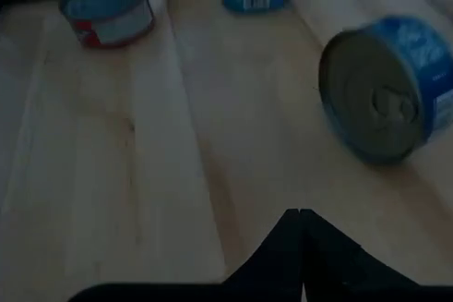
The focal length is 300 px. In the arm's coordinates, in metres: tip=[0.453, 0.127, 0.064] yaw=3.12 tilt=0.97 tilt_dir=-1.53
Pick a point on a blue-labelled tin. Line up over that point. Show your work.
Blue-labelled tin: pixel (390, 83)
Where the gripper would land: (301, 273)
Error right in the image: about 0.052 m
Error up in the image: about 0.080 m
Image right, in the arm's axes = (cos(yaw), sin(yaw)) = (cos(3.12), sin(3.12)) = (-1.000, 0.022)
Image up, in the arm's axes = (-sin(yaw), cos(yaw)) = (-0.022, -1.000)
Move = error right * image right + error up * image up = 0.052 * (-1.000, 0.022) + 0.080 * (-0.022, -1.000) = (-0.054, -0.079) m
Target = tip + move = (0.453, 0.127) + (-0.054, -0.079) = (0.399, 0.048) m
Distance to move = sqrt((-0.054)^2 + (-0.079)^2) = 0.096 m
Already lined up (within 0.02 m)? 0.096 >= 0.02, so no
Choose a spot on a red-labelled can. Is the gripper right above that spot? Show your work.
Red-labelled can: pixel (109, 22)
Where the gripper would land: (301, 273)
Error right in the image: about -0.171 m
Error up in the image: about 0.229 m
Image right, in the arm's axes = (cos(yaw), sin(yaw)) = (cos(3.12), sin(3.12)) = (-1.000, 0.022)
Image up, in the arm's axes = (-sin(yaw), cos(yaw)) = (-0.022, -1.000)
Move = error right * image right + error up * image up = -0.171 * (-1.000, 0.022) + 0.229 * (-0.022, -1.000) = (0.166, -0.233) m
Target = tip + move = (0.453, 0.127) + (0.166, -0.233) = (0.619, -0.106) m
Distance to move = sqrt(0.166^2 + (-0.233)^2) = 0.286 m
Lined up (within 0.02 m)? 0.286 >= 0.02, so no
